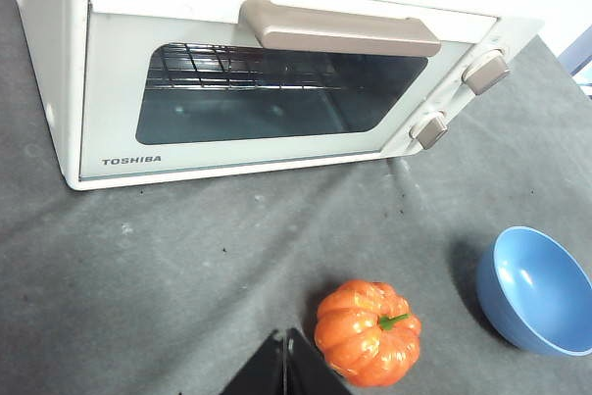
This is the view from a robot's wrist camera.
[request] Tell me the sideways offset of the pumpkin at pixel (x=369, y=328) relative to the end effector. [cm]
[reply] 6.2 cm right
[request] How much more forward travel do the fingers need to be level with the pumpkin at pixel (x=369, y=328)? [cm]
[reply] 18.4 cm
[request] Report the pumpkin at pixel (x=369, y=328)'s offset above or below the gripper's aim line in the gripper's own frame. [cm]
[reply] 11.2 cm down
